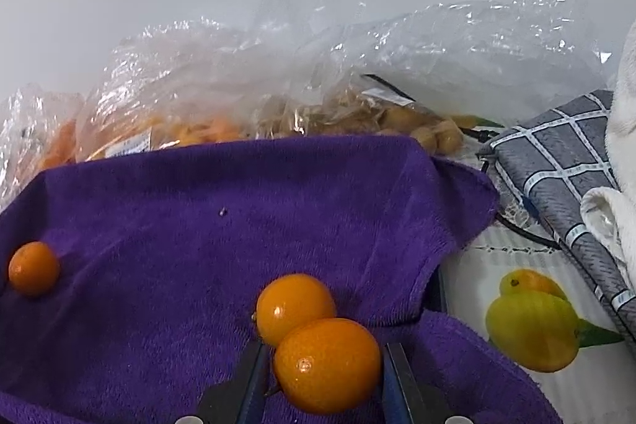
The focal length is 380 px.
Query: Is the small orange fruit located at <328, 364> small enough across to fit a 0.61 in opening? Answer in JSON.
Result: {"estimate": false}
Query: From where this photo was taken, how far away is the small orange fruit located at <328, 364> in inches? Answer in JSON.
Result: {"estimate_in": 4.1}
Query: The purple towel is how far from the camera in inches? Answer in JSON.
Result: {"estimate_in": 9.0}
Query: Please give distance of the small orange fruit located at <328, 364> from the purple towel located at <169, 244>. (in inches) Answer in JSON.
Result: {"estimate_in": 6.4}
